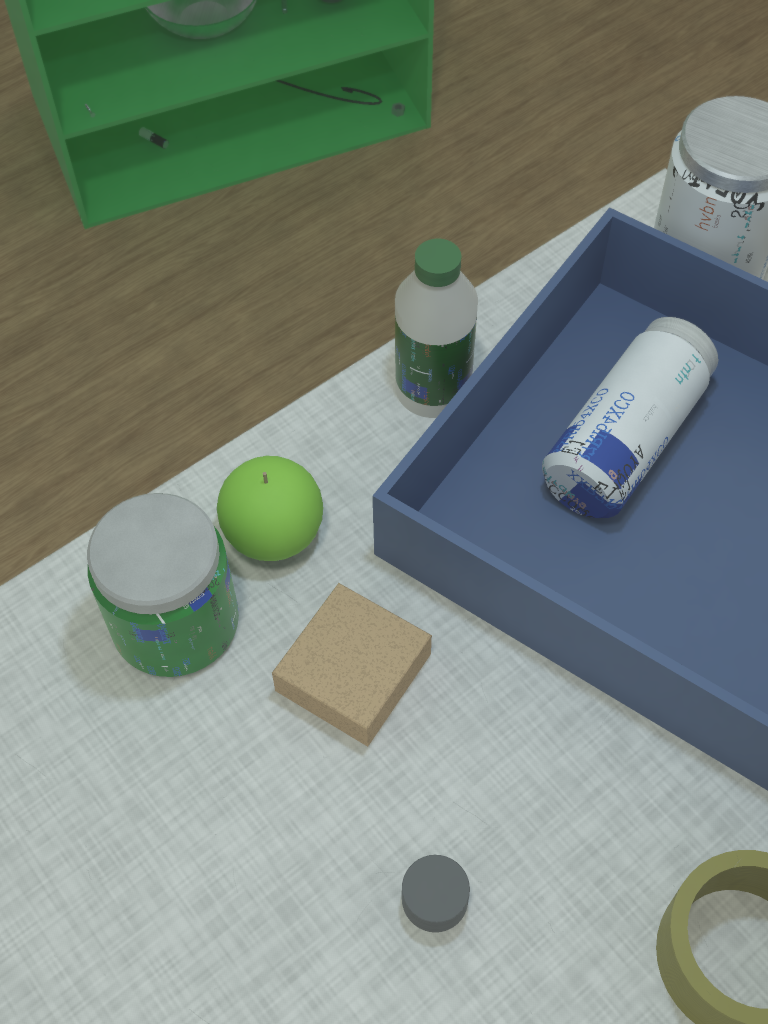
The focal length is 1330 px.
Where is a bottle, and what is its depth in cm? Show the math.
Pixel: (434, 329)
Edge pixels: (395, 328), (475, 328)
Span in pixels = 475 − 395 = 80 px
Real span ≈ 5.4 cm
Depth = focal length × real span ÷ span in pixels = 1330 × 5.4 ÷ 80 = 89.8 cm
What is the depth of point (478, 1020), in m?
0.743
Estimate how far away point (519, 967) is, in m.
0.758
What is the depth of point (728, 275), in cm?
93.4
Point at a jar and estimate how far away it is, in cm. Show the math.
Pixel: (630, 418)
Edge pixels: (566, 505), (699, 328)
Span in pixels = √((699 − 566)² + (505 − 328)²) = 221 px
Real span ≈ 15.7 cm
Depth = focal length × real span ÷ span in pixels = 1330 × 15.7 ÷ 221 = 94.5 cm
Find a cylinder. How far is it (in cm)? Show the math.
Pixel: (435, 893)
Edge pixels: (436, 855), (436, 932)
Span in pixels = 932 − 855 = 77 px
Real span ≈ 4.3 cm
Depth = focal length × real span ÷ span in pixels = 1330 × 4.3 ÷ 77 = 74.3 cm
